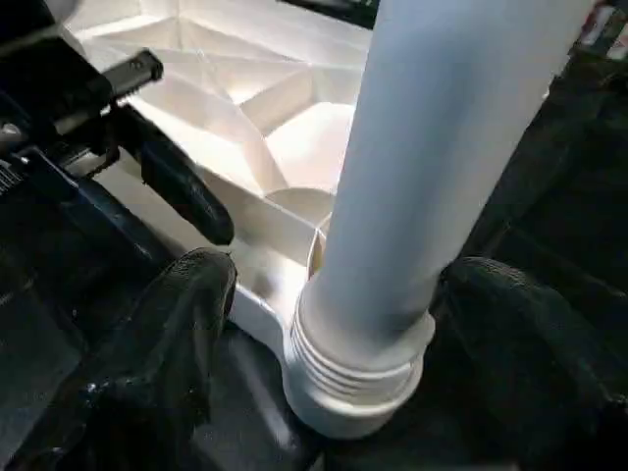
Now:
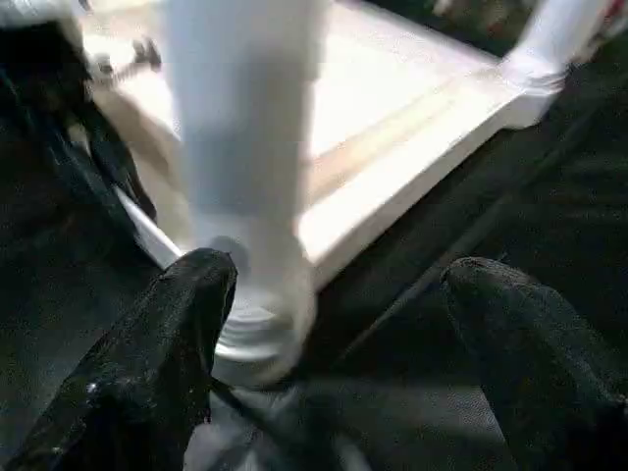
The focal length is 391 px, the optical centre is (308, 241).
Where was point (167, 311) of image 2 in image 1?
on the gripper
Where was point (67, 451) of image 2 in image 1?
on the gripper
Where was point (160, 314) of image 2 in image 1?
on the gripper
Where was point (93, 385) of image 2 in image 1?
on the gripper
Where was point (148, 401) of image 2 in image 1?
on the gripper
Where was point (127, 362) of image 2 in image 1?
on the gripper
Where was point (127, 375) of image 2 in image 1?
on the gripper
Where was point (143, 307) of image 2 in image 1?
on the gripper
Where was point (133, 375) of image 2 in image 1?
on the gripper
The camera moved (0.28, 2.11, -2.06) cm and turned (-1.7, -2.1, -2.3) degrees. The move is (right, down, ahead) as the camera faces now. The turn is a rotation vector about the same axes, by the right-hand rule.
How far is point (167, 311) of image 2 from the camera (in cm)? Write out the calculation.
In image 1: it moves with the camera, so can't triangulate
Depth ≈ 7.3 cm
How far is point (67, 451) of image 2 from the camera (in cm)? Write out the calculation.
In image 1: it moves with the camera, so can't triangulate
Depth ≈ 5.1 cm
